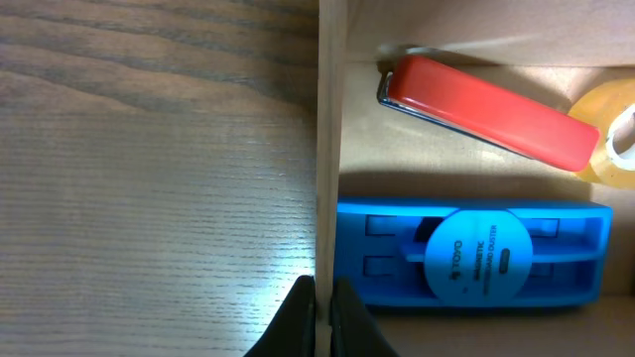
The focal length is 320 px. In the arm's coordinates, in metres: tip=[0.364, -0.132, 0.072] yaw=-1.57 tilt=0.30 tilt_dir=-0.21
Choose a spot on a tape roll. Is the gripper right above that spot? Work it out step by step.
Tape roll: at (605, 108)
Going straight down, the gripper lands at: (308, 216)
Offset right in the image ≈ 0.140 m
Offset up in the image ≈ 0.058 m
Image right, in the arm's axes = (cos(yaw), sin(yaw)) = (cos(-1.57), sin(-1.57)) = (0.001, -1.000)
Image up, in the arm's axes = (-sin(yaw), cos(yaw)) = (1.000, 0.001)
Move = offset right * image right + offset up * image up = 0.140 * (0.001, -1.000) + 0.058 * (1.000, 0.001) = (0.058, -0.140) m
Target = tip + move = (0.364, -0.132) + (0.058, -0.140) = (0.422, -0.272) m
Length of the move = sqrt(0.058^2 + (-0.140)^2) = 0.152 m
Lined up (within 0.02 m)? 0.152 >= 0.02, so no
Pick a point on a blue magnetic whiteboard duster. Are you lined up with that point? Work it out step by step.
Blue magnetic whiteboard duster: at (431, 253)
Going straight down, the gripper lands at: (308, 216)
Offset right in the image ≈ 0.054 m
Offset up in the image ≈ -0.007 m
Image right, in the arm's axes = (cos(yaw), sin(yaw)) = (cos(-1.57), sin(-1.57)) = (0.001, -1.000)
Image up, in the arm's axes = (-sin(yaw), cos(yaw)) = (1.000, 0.001)
Move = offset right * image right + offset up * image up = 0.054 * (0.001, -1.000) + (-0.007) * (1.000, 0.001) = (-0.007, -0.054) m
Target = tip + move = (0.364, -0.132) + (-0.007, -0.054) = (0.357, -0.186) m
Length of the move = sqrt((-0.007)^2 + (-0.054)^2) = 0.054 m
Lined up (within 0.02 m)? 0.054 >= 0.02, so no
